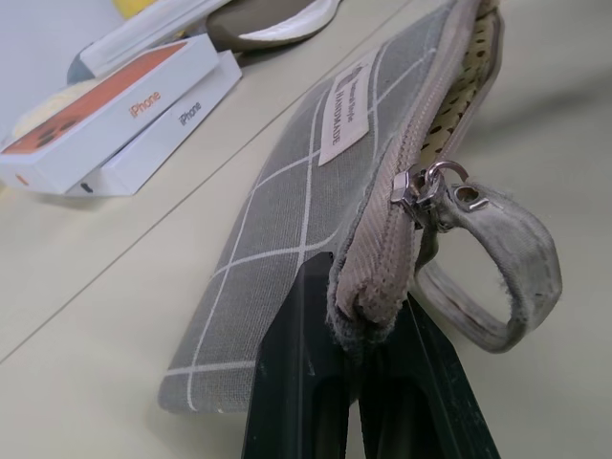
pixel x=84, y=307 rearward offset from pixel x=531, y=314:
0.135 m
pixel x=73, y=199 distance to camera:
0.318 m
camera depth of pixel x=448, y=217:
0.064 m
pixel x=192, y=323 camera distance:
0.150 m
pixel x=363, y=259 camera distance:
0.065 m
